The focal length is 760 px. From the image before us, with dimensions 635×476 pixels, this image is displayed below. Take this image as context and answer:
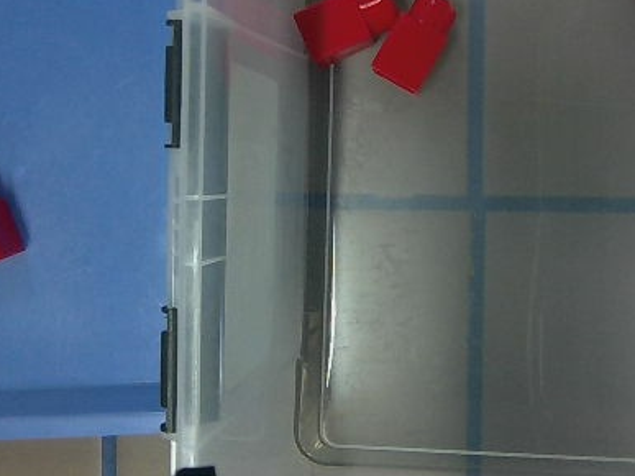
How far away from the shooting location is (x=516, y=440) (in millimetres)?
490

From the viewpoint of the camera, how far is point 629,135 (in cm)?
46.1

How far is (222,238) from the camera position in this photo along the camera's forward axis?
0.352 meters

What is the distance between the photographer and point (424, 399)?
49.5cm

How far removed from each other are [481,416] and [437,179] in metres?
0.156

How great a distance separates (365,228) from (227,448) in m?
0.172

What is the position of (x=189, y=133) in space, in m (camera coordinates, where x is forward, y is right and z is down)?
(0.330, -0.054, -0.045)

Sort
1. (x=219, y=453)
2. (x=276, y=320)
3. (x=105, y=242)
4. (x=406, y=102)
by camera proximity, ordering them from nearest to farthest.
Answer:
(x=219, y=453), (x=276, y=320), (x=406, y=102), (x=105, y=242)

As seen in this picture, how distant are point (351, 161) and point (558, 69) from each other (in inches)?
5.62

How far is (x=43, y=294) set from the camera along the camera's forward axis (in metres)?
0.524

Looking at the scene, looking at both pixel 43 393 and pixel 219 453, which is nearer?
pixel 219 453

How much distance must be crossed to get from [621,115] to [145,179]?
30.8 centimetres

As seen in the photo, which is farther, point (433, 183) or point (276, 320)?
point (433, 183)

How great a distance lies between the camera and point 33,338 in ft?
1.733

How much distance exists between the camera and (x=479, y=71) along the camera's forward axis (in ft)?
1.540

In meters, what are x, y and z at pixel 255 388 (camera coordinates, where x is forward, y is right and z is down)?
(0.415, -0.033, 0.080)

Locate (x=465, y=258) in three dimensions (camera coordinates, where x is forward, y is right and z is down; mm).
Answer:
(483, 95, 13)

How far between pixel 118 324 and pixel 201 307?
0.665 ft

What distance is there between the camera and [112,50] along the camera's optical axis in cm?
50.1

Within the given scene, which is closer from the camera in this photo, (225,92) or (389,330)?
(225,92)

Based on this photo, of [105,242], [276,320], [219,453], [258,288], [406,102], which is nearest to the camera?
[219,453]

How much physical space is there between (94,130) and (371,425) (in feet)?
0.866

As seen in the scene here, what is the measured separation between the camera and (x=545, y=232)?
0.474m
